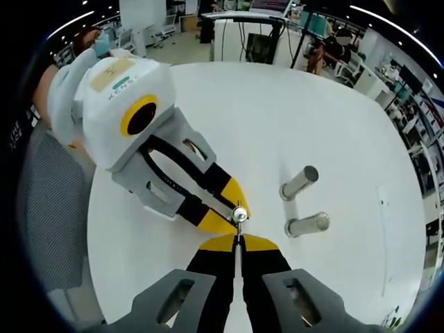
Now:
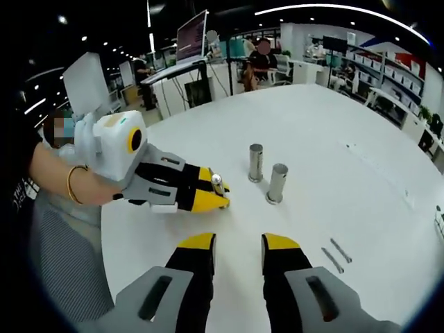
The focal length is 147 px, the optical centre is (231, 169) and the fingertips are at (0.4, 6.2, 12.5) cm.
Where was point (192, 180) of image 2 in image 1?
[211, 192]
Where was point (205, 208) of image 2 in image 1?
[211, 230]
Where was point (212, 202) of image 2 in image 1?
[222, 229]
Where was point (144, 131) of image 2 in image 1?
[166, 99]
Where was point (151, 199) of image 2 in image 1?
[145, 199]
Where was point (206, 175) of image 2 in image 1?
[232, 194]
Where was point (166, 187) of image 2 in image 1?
[171, 191]
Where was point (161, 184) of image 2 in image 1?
[166, 182]
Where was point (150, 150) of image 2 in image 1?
[175, 118]
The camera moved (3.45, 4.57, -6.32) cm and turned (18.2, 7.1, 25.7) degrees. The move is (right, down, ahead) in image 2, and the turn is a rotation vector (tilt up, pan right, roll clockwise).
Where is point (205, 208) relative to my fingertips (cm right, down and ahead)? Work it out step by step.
Same point in image 1: (211, 230)
Lens distortion: small
With the camera's turn undone = (211, 230) rotated by (-18.2, -7.1, -25.7) degrees = (234, 304)
Parallax in y = 304 - 208 = 96 px
Pixels from centre = 304 - 169 = 135 px
Depth = (focal length * move down - pixels from centre * move ahead) / parallax = (147 * 4.57 - 135 * (-6.32)) / 96 = (671.79 - (-853.2)) / 96 = 1524.99 / 96 = 15.9 cm
Right of the camera ~ -2.9 cm
Down from the camera ~ 4.4 cm
From the fingertips = (right, down, depth) - fingertips = (-2.9, 4.4, 15.9) - (0.4, 6.2, 12.5) = (-3.3, -1.8, 3.4) cm
Between the fingers? no
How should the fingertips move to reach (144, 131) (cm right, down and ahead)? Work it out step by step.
Same point in image 1: (166, 99)
Lens distortion: noticeable, but triangulation still works here
With the camera's turn undone = (166, 99) rotated by (-18.2, -7.1, -25.7) degrees = (134, 184)
Parallax in y = 184 - 131 = 53 px
Pixels from centre = 184 - 169 = 15 px
Depth = (focal length * move down - pixels from centre * move ahead) / parallax = (147 * 4.57 - 15 * (-6.32)) / 53 = (671.79 - (-94.8)) / 53 = 766.59 / 53 = 14.5 cm
Right of the camera ~ -10.0 cm
Down from the camera ~ -4.4 cm
From the fingertips = (right, down, depth) - fingertips = (-10.0, -4.4, 14.5) - (0.4, 6.2, 12.5) = (-10.4, -10.6, 2.0) cm
Between the fingers? no
